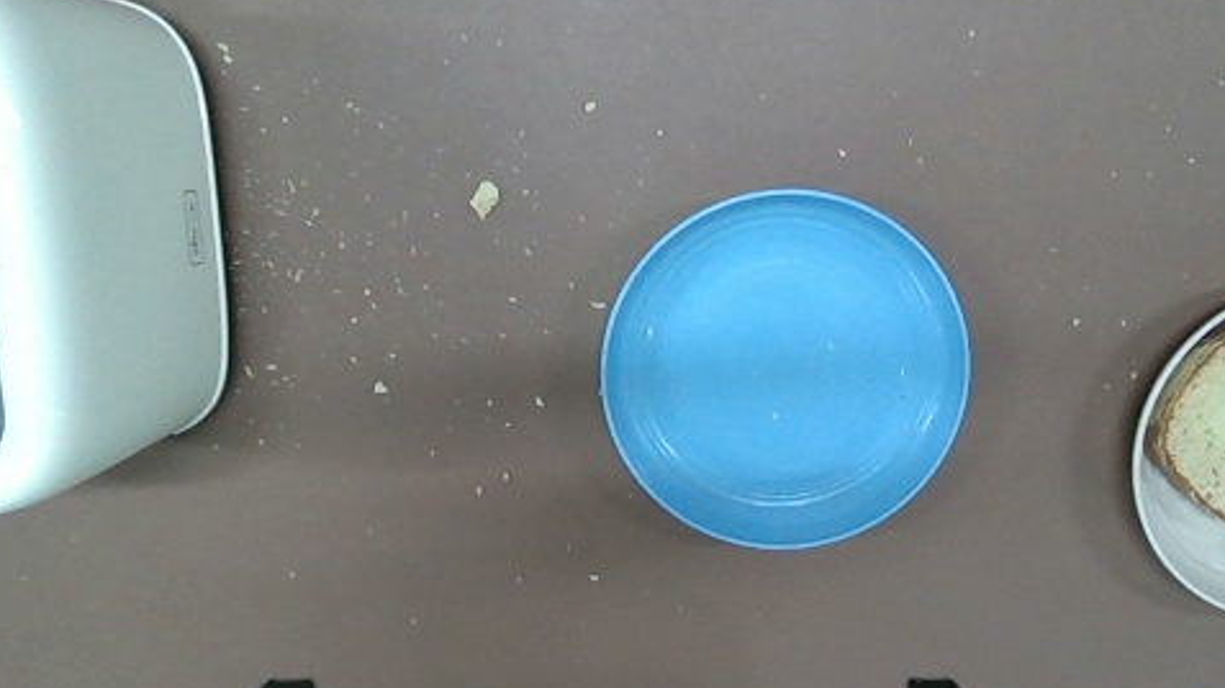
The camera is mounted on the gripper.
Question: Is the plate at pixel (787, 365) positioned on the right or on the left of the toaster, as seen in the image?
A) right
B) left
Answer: A) right

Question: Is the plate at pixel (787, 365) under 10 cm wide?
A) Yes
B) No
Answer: B) No

